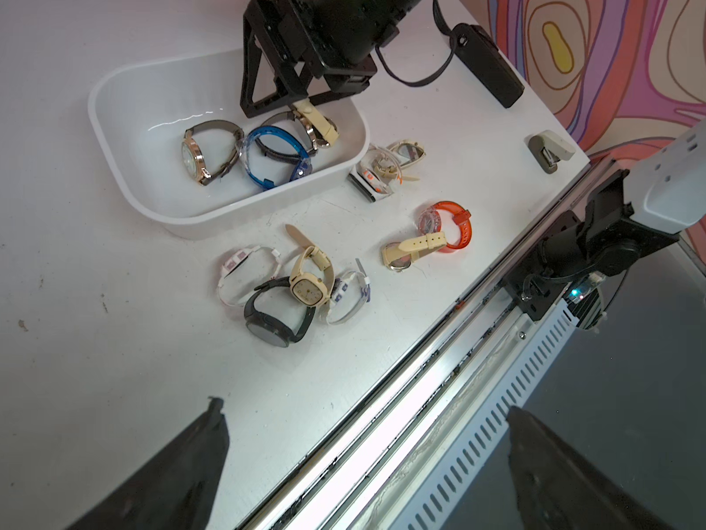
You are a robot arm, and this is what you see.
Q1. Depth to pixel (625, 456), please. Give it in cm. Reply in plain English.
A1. The camera sees pixel (625, 456) at a depth of 36.5cm.

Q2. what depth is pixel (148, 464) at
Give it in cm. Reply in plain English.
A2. Pixel (148, 464) has a depth from the camera of 7.3cm.

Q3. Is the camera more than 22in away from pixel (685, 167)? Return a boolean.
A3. False

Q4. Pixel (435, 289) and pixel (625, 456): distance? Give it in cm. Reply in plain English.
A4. distance from pixel (435, 289) to pixel (625, 456) is roughly 31.1cm

